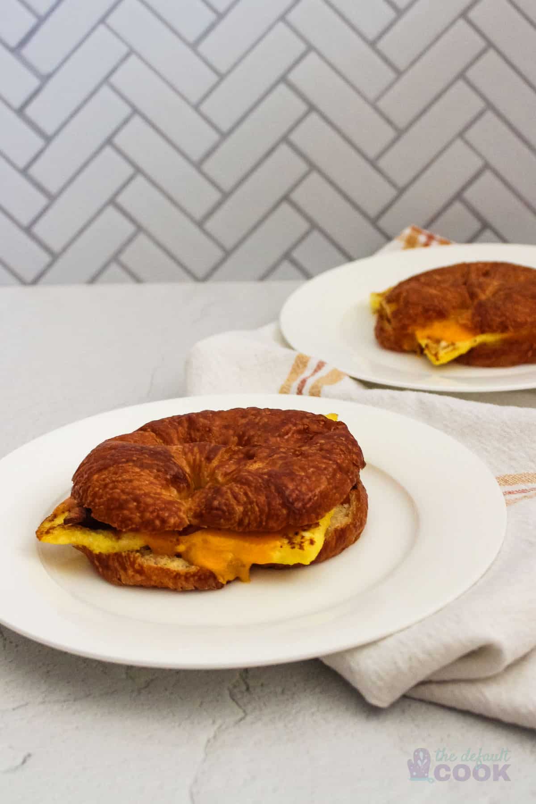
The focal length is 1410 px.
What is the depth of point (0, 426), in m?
0.913
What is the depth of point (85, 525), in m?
0.667
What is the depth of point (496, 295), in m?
0.956
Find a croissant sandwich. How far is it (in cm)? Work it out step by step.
Position in the image: (215, 497)
Endpoints: (39, 528), (357, 475)
Size in pixels = √((357 − 39)² + (528 − 475)²) = 322 px
True size ≈ 15.1 cm
Depth = focal length × true size / size in pixels = 1410 × 15.1 / 322 = 66.1 cm
